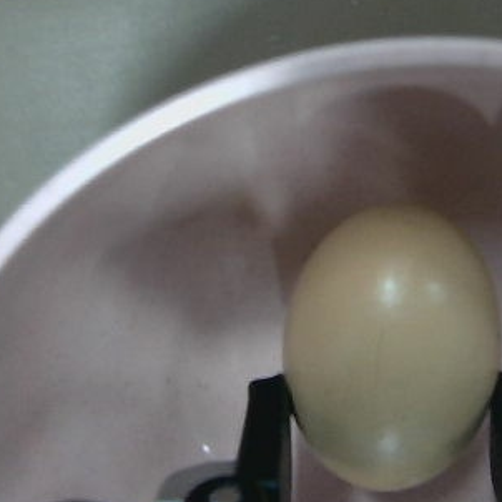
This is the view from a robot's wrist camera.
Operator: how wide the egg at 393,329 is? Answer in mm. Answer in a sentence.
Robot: A gripper closing on the egg at 393,329 needs an opening of about 40 millimeters.
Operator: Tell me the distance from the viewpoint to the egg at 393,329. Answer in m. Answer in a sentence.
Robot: The egg at 393,329 is at a depth of 0.134 meters.
